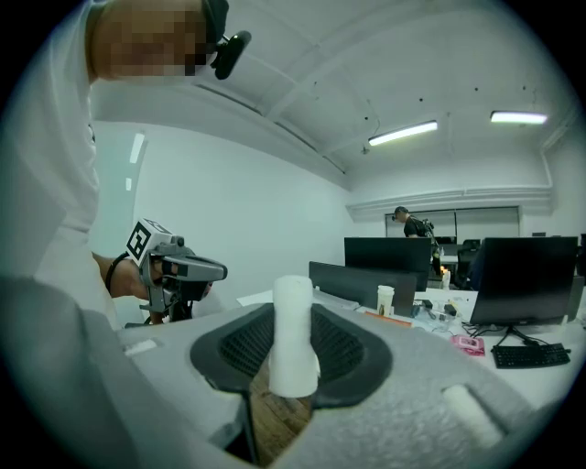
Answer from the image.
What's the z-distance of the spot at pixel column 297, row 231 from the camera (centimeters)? Roughly 231.7cm from the viewpoint.
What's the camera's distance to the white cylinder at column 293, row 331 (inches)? Somewhere near 3.8in.
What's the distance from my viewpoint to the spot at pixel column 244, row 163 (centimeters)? It's about 174.5cm away.
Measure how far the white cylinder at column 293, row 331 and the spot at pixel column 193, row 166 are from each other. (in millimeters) I'd say 1884mm.
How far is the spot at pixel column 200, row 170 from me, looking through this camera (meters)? Roughly 1.350m.
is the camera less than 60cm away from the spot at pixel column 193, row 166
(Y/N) N
